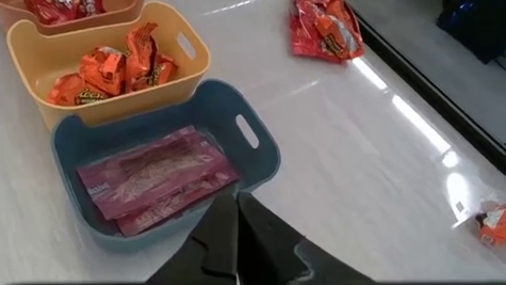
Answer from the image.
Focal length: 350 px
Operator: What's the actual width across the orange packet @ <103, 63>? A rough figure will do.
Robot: 0.04 m
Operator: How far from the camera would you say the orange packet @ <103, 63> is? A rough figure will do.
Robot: 0.31 m
